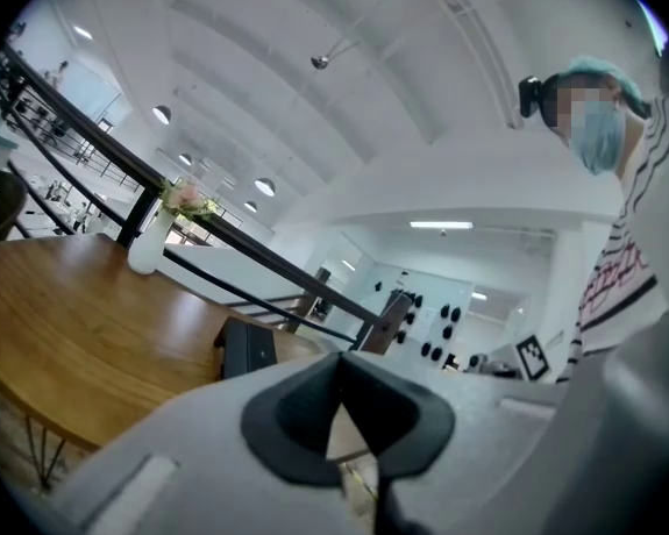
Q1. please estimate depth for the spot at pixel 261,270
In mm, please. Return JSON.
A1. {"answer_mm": 2295}

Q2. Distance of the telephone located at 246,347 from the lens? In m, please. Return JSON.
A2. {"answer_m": 0.337}

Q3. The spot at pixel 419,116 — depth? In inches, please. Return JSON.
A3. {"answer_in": 79.6}

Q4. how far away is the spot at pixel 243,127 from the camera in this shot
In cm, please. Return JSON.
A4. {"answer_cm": 370.7}

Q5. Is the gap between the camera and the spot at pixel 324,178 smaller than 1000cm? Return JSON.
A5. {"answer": true}

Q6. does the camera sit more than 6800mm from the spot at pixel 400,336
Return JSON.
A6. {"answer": false}

